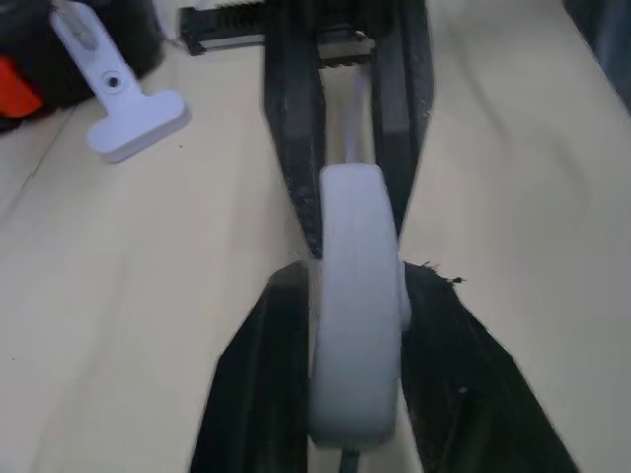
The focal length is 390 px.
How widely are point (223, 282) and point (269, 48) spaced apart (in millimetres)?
120

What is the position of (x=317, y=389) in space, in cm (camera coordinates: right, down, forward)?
(0.0, 2.6, 6.6)

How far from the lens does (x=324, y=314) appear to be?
6.9 centimetres

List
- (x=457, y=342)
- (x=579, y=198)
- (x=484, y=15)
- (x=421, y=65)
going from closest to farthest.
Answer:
(x=457, y=342)
(x=421, y=65)
(x=579, y=198)
(x=484, y=15)

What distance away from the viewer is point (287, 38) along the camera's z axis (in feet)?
0.358

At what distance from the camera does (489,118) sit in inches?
8.65

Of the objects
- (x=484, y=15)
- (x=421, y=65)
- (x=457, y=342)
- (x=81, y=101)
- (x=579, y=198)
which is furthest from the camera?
(x=81, y=101)

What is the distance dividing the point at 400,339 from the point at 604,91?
22.3 cm

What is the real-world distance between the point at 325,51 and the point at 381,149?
4.0 cm

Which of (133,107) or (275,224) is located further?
(133,107)

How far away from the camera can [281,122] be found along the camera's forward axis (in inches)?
4.09

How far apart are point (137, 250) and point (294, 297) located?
18.2cm

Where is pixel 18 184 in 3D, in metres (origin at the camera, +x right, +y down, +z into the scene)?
(-0.225, -0.040, 0.292)

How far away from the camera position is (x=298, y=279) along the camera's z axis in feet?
0.266

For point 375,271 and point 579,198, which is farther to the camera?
point 579,198

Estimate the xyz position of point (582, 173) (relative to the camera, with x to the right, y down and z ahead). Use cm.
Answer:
(12.9, -3.1, 18.7)

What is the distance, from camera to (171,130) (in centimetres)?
27.7

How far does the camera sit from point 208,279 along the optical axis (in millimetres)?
201

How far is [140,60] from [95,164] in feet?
0.323

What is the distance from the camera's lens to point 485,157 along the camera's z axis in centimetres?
20.5

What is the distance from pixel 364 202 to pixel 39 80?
0.340 meters

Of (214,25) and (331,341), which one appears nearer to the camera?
(331,341)

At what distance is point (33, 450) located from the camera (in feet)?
0.579
